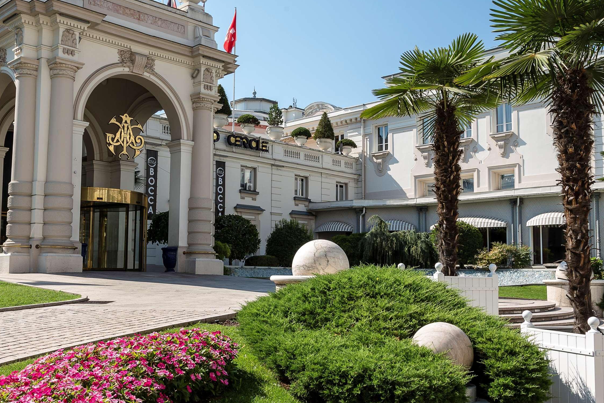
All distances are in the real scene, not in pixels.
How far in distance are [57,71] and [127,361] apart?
16185 millimetres

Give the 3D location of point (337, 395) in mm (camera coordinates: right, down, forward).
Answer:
(322, 1769, 5512)

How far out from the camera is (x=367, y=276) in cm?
775

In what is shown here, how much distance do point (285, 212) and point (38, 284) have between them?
2200 cm

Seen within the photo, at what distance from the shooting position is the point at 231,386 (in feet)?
20.6

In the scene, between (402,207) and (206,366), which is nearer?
(206,366)

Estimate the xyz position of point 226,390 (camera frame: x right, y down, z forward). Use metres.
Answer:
(-0.79, 1.96, 6.18)

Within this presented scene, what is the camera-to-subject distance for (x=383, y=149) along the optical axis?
41.4m

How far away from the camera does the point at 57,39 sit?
19395mm

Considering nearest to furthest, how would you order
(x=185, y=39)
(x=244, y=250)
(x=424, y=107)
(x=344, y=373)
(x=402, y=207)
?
(x=344, y=373) < (x=424, y=107) < (x=185, y=39) < (x=244, y=250) < (x=402, y=207)

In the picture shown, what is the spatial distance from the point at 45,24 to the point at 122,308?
1260 cm

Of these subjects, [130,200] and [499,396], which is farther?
[130,200]

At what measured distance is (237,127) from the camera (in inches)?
1554

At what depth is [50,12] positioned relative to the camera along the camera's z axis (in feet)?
62.7

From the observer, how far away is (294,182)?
37.3 m

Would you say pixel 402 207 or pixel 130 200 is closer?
pixel 130 200

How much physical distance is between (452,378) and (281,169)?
3107 centimetres

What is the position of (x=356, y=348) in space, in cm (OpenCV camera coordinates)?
(55, 149, 613)

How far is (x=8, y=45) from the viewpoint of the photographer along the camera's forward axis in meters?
20.4

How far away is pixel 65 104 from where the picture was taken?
19345mm

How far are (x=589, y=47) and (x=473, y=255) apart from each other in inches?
802

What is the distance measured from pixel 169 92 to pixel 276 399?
18284mm

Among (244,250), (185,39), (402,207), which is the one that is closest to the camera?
(185,39)
